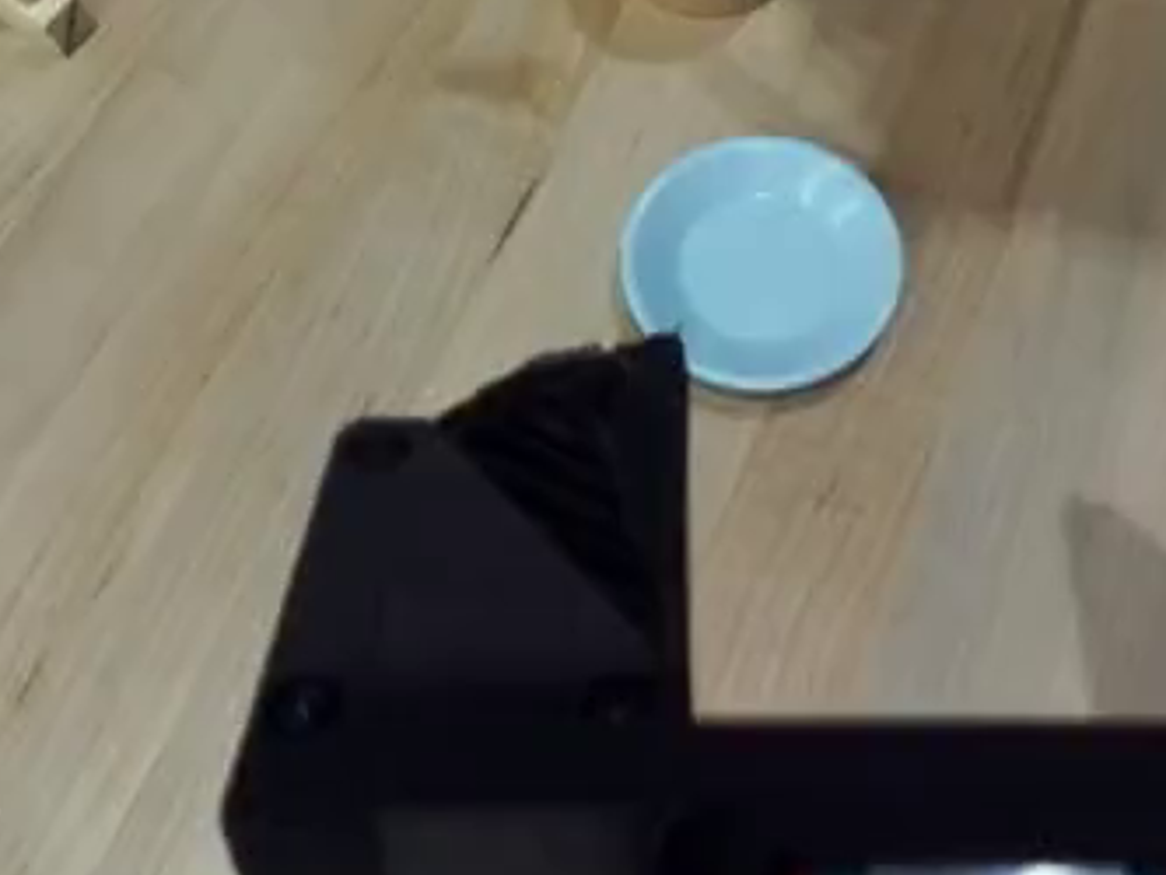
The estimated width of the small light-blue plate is 79 mm.
